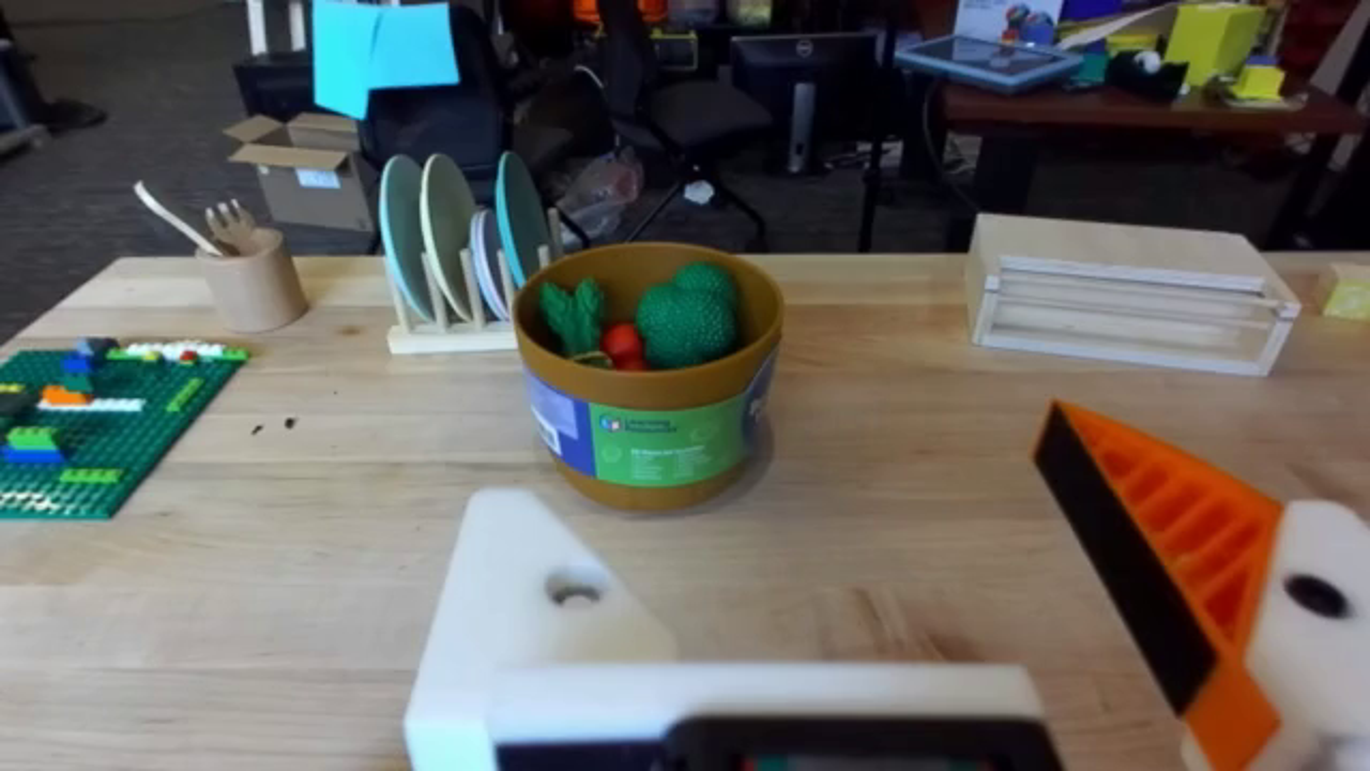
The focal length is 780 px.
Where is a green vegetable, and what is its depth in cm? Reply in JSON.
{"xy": [690, 318], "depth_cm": 40.7}
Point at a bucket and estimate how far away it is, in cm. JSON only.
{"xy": [641, 437], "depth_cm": 37.2}
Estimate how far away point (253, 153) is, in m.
2.765
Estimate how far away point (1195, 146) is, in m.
3.229
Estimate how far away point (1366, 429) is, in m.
0.463
